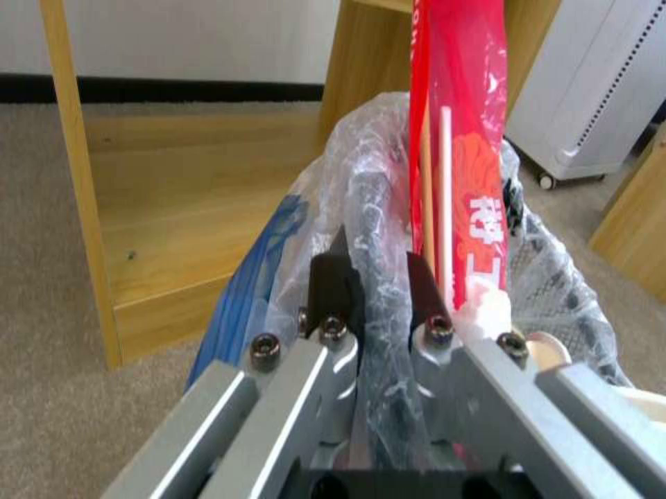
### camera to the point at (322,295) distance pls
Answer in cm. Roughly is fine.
11 cm

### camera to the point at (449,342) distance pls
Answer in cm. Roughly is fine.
10 cm

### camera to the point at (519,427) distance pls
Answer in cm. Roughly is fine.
7 cm

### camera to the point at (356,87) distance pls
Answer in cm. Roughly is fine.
87 cm

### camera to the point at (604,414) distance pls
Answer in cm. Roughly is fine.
7 cm

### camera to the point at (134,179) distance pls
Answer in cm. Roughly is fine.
60 cm

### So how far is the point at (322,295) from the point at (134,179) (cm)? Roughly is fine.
61 cm

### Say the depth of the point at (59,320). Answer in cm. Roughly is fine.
51 cm

